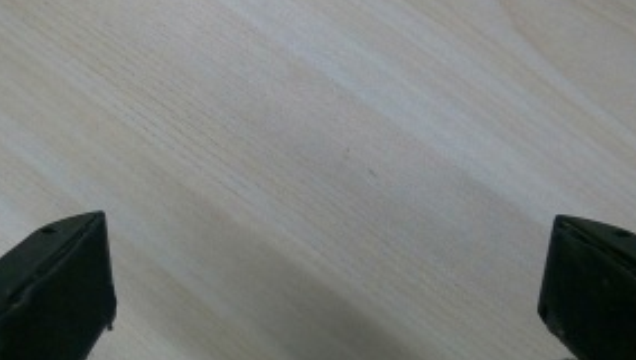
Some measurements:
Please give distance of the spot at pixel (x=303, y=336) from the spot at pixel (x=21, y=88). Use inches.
4.8 inches
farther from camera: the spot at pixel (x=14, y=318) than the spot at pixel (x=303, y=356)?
no
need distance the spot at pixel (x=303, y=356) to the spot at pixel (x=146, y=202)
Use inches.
2.7 inches
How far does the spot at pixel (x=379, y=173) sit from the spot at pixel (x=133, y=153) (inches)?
3.1 inches
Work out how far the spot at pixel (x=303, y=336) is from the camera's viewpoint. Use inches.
5.6 inches
